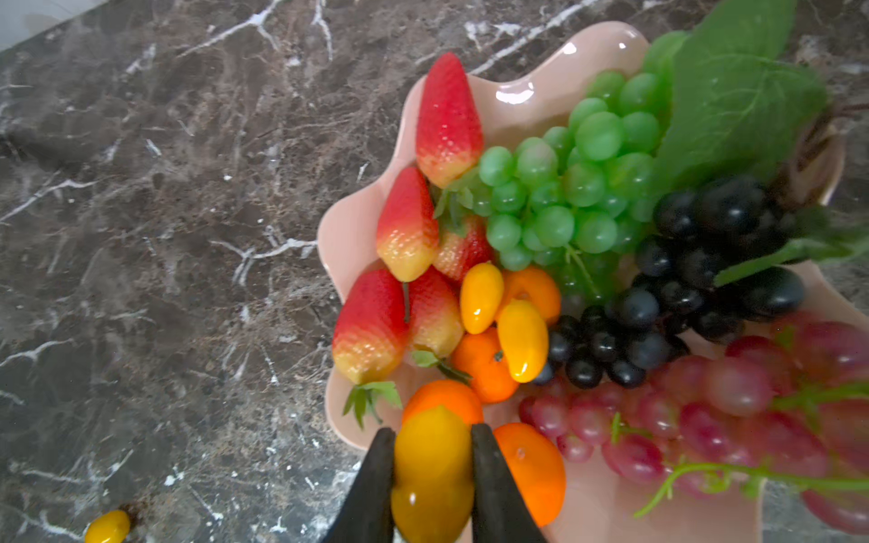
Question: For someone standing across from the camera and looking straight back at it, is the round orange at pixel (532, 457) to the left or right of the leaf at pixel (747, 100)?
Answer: right

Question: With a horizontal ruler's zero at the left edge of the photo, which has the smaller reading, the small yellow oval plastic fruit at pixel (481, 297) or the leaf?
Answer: the small yellow oval plastic fruit

